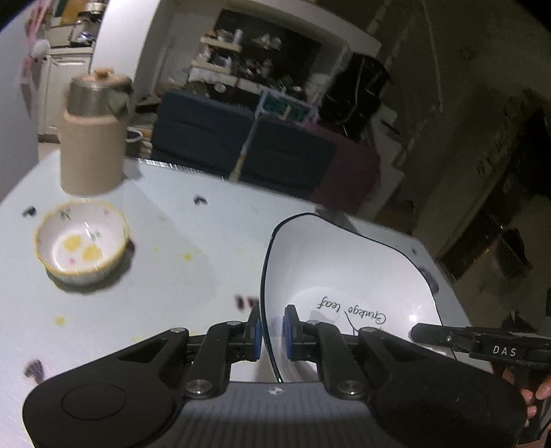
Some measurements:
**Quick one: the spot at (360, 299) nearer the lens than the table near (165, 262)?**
Yes.

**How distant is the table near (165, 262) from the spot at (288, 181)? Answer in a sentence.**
The distance is about 84.6 centimetres.

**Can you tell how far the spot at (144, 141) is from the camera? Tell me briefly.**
Depth: 169.6 centimetres.

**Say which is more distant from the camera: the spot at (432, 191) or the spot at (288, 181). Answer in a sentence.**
The spot at (432, 191) lies farther out.

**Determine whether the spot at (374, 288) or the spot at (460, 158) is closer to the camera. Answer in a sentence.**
The spot at (374, 288) is closest.

